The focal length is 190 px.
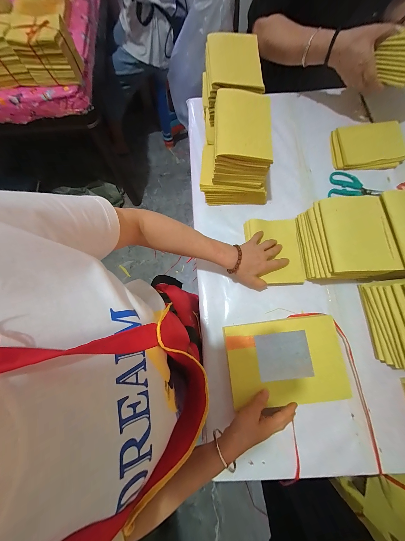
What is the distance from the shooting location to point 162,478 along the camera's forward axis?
0.617ft

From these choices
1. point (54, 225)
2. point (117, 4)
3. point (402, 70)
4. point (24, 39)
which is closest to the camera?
point (54, 225)

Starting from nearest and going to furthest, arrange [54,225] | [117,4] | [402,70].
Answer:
[54,225] < [402,70] < [117,4]

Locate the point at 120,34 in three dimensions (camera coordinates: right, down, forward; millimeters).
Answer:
(-466, -1334, 1092)

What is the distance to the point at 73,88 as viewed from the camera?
0.768 metres

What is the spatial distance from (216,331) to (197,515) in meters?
1.443

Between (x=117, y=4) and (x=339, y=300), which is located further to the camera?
(x=117, y=4)

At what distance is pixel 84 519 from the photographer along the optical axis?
0.143 m

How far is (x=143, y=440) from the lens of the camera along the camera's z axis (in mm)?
175

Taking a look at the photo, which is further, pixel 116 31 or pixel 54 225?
pixel 116 31

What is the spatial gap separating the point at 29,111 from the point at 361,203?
1.236 metres

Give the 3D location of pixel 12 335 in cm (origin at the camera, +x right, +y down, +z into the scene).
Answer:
(-13.4, 4.6, 13.6)

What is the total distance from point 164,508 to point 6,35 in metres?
1.305

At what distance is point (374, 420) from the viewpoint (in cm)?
40.4

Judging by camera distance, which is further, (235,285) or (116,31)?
(116,31)

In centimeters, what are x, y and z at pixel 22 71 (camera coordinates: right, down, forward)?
(-66.5, -73.4, 71.2)

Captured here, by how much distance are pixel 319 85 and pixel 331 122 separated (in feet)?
0.480

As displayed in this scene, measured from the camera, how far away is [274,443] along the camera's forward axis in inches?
15.87

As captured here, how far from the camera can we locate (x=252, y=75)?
20.39 inches

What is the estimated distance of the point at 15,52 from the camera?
0.662 metres

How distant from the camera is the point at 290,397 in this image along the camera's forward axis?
0.383 m

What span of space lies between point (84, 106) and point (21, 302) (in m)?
1.041

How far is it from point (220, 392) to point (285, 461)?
0.184 meters
